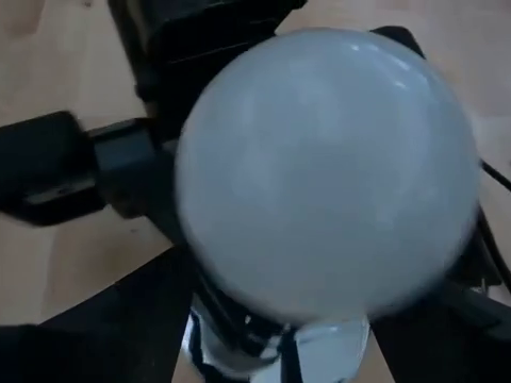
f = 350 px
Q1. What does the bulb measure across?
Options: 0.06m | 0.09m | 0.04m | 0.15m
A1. 0.06m

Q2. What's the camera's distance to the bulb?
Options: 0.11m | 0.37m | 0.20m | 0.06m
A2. 0.06m

